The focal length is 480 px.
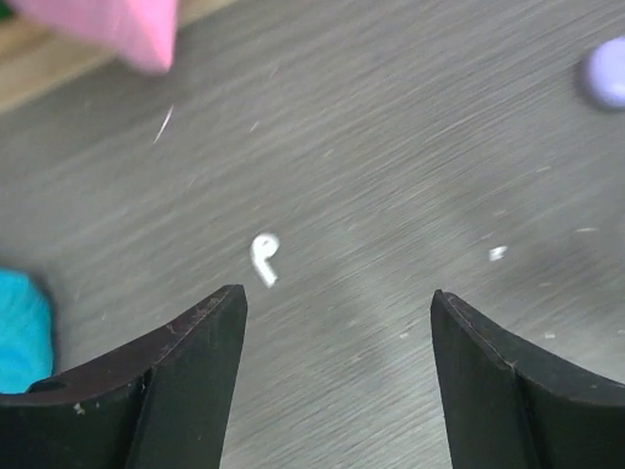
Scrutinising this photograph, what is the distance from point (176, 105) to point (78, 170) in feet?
0.258

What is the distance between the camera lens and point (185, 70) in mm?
343

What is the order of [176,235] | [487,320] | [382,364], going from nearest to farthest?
[487,320] < [382,364] < [176,235]

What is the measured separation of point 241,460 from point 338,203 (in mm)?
172

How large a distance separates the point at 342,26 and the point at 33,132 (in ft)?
0.737

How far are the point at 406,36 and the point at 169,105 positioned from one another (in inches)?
6.82

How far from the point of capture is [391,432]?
0.965 feet

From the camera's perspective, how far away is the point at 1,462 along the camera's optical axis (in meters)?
0.051

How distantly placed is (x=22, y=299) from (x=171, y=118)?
0.479ft

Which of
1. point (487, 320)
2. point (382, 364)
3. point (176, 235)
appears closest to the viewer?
point (487, 320)

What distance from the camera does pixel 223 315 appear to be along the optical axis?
0.125 meters

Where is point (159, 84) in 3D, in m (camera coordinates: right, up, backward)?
(-0.105, 0.104, -0.342)

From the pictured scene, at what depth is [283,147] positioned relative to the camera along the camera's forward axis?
0.330m

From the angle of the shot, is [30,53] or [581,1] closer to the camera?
[30,53]

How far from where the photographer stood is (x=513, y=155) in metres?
0.323

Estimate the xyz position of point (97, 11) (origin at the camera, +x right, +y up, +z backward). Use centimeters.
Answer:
(-9.1, 9.4, -21.1)

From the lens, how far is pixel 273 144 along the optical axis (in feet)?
1.085

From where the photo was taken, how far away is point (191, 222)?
1.060 ft

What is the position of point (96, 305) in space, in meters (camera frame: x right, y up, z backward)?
(-0.138, -0.046, -0.316)

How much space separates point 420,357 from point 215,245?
0.492 feet

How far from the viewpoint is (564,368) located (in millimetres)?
83

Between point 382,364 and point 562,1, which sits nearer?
point 382,364

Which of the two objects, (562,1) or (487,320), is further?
(562,1)
